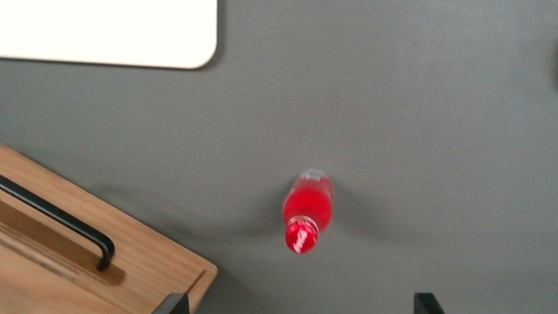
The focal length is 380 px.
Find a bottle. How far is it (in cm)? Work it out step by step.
Location: (307, 211)
Edges: (282, 211), (331, 211)
Apparent span = 331 - 282 = 49 px
True span ~ 5.2 cm
Depth = focal length * true span / apparent span = 380 * 5.2 / 49 = 40.3 cm
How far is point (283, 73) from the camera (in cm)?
48.0
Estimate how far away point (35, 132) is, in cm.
49.6
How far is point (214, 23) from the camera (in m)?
0.468
